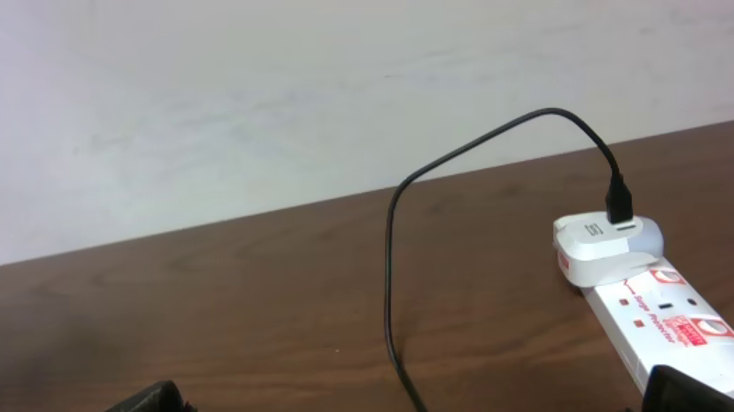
For the white adapter @ (607,251), the width is 0.071 m.
